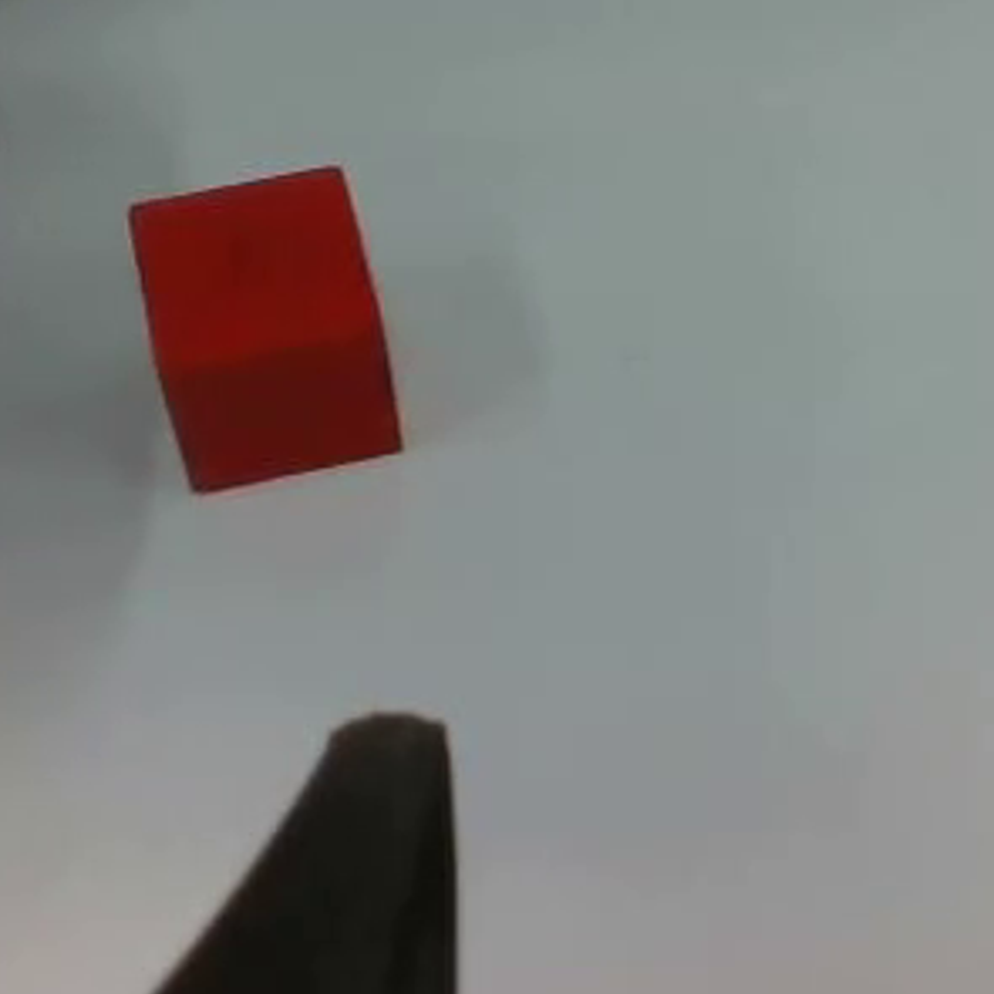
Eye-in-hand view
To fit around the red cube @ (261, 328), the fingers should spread 49 mm.
